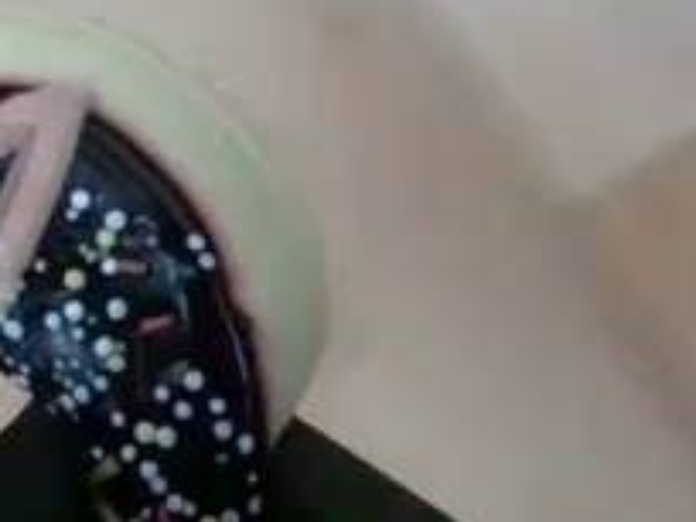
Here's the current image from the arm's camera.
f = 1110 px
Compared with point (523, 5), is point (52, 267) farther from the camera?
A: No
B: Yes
A
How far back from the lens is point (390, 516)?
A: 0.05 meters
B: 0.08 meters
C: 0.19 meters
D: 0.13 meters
B
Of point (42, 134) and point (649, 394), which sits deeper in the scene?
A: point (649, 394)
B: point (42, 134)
A
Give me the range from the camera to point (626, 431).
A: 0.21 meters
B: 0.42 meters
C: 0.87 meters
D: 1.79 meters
A
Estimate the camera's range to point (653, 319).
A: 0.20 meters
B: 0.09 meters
A
